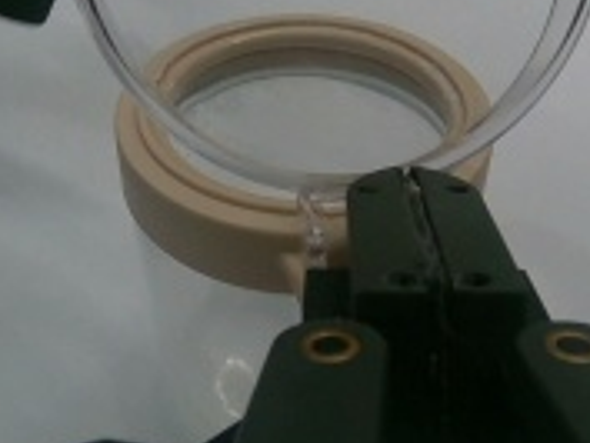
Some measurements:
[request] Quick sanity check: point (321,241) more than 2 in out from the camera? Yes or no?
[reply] yes
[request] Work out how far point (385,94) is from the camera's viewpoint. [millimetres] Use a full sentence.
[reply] From the lens, point (385,94) is about 176 mm away.
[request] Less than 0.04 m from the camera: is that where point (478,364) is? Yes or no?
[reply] no
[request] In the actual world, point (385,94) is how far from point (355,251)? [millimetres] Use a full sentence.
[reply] The 3D distance between point (385,94) and point (355,251) comes to 95 mm.
